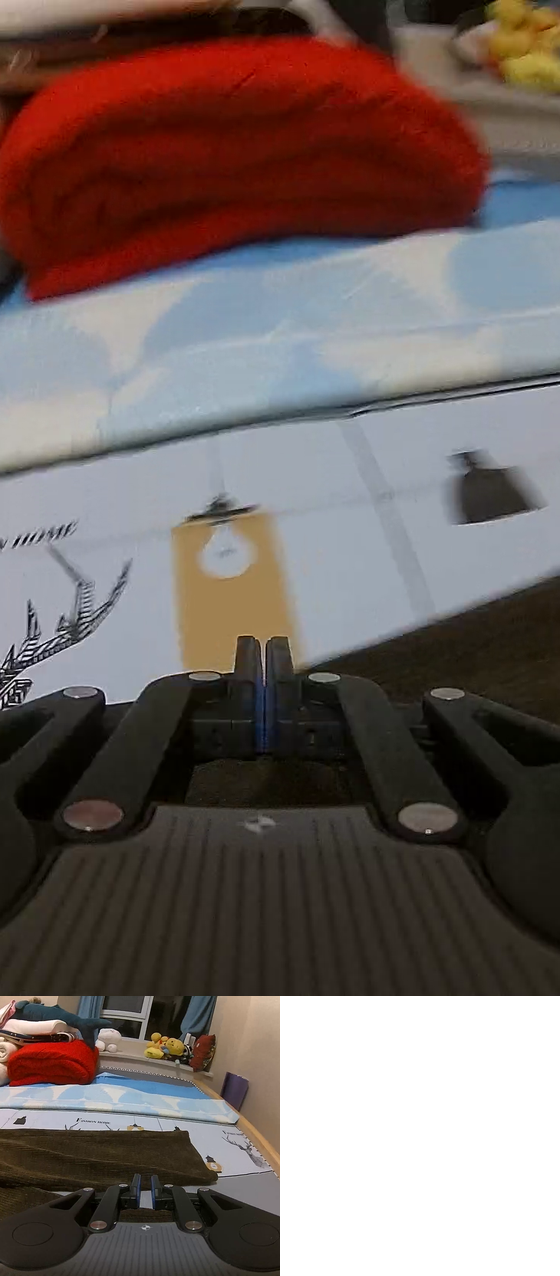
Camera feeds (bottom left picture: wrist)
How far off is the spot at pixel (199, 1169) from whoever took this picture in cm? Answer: Roughly 42.3 centimeters from the viewpoint.
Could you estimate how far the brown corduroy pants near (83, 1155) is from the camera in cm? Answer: The camera is 39.2 centimeters from the brown corduroy pants near (83, 1155).
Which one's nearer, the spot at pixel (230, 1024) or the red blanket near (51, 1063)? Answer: The red blanket near (51, 1063) is closer to the camera.
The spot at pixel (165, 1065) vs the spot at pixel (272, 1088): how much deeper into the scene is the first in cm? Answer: 46.7 centimeters, approximately.
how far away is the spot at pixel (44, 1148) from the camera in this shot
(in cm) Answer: That's 38.0 centimeters.
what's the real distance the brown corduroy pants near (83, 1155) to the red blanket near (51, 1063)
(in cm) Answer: They're about 64.7 centimeters apart.
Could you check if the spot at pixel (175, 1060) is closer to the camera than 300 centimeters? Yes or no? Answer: yes
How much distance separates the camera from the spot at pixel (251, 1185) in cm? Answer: I'd estimate 40.3 centimeters.
